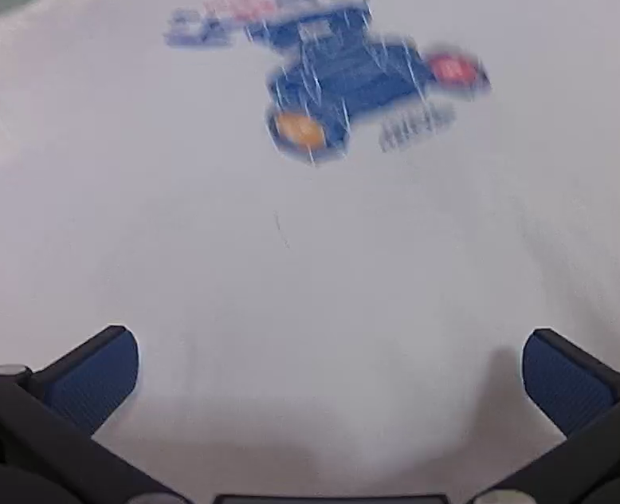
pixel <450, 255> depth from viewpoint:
7.5 inches
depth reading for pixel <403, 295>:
7.1 inches
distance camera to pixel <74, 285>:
7.6 inches
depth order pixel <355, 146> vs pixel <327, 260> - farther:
Pixel <355, 146>
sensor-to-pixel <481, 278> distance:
7.2 inches
